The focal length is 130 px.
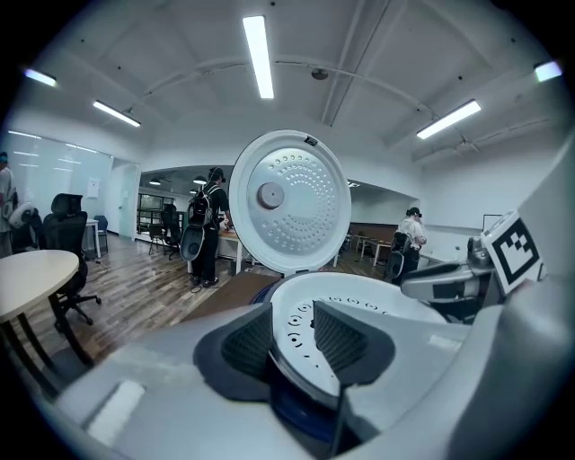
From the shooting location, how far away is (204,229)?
1.560 m

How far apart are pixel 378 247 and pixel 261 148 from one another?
4453 mm

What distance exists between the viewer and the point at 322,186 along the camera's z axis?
271 mm

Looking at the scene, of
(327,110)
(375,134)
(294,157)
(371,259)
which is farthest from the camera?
(371,259)

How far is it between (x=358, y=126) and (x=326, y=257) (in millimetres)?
3595

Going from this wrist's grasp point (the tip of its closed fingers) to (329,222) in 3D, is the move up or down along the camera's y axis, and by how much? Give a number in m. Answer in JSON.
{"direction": "up", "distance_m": 0.080}

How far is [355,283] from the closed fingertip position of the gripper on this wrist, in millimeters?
128

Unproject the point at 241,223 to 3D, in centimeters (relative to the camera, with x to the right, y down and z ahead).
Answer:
(-7.3, -1.6, 18.5)

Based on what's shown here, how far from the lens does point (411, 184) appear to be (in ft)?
8.855

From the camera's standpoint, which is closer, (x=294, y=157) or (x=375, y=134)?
(x=294, y=157)

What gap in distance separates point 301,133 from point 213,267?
2.045 m

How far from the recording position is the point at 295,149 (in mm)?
228

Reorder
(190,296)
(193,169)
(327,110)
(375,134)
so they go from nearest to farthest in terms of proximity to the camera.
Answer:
(190,296) < (327,110) < (375,134) < (193,169)

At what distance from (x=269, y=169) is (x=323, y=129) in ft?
11.028

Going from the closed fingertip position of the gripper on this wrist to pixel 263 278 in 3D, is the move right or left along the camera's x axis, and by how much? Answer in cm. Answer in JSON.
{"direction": "left", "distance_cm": 15.6}

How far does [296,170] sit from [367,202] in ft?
18.725

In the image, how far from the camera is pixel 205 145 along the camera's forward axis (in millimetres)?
2589

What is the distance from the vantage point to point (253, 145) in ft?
0.580

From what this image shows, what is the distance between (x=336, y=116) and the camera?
7.322ft

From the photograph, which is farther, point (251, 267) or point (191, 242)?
point (251, 267)

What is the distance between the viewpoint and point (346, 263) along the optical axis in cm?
377.8

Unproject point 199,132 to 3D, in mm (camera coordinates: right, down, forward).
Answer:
(-2352, -2567, 2525)

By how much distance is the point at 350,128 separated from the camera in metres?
2.563

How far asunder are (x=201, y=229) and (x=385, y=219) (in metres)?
5.246

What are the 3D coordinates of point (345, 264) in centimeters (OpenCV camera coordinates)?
(150.9, 86.4, 370.8)

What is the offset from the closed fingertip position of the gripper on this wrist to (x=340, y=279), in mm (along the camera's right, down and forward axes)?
(66, 16, 87)

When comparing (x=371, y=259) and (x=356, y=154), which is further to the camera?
(x=371, y=259)
